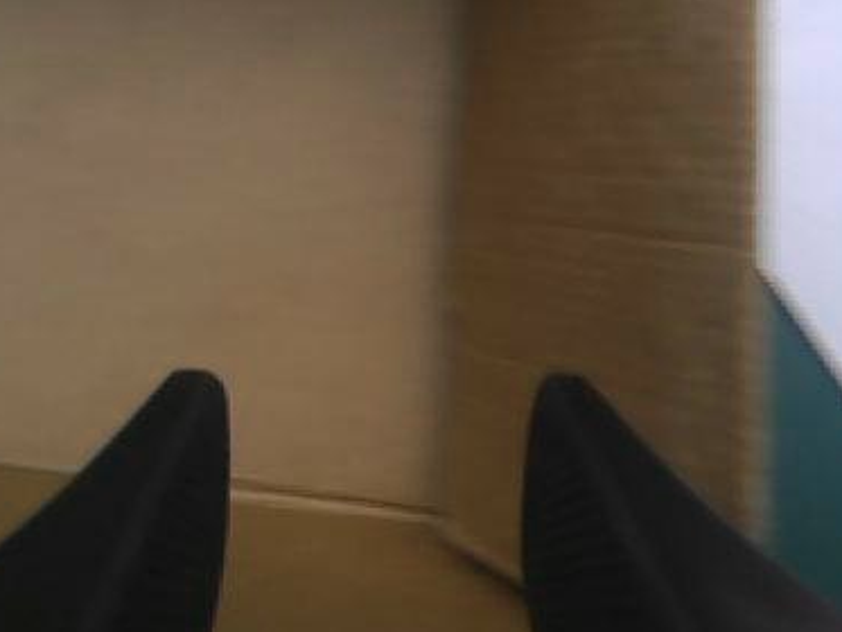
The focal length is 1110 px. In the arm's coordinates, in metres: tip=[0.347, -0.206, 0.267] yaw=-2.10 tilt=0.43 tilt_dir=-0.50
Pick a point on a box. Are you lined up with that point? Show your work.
Box: pixel (107, 44)
Spot straight below the gripper: (374, 317)
Error right in the picture ≈ -0.080 m
Error up in the picture ≈ 0.079 m
Picture right, in the arm's axes = (cos(yaw), sin(yaw)) = (cos(-2.10), sin(-2.10)) = (-0.505, -0.863)
Picture up, in the arm's axes = (-sin(yaw), cos(yaw)) = (0.863, -0.505)
Move = error right * picture right + error up * picture up = -0.080 * (-0.505, -0.863) + 0.079 * (0.863, -0.505) = (0.109, 0.029) m
Target = tip + move = (0.347, -0.206) + (0.109, 0.029) = (0.456, -0.177) m
Distance to move = sqrt(0.109^2 + 0.029^2) = 0.113 m
Lined up (within 0.02 m)? 0.113 >= 0.02, so no
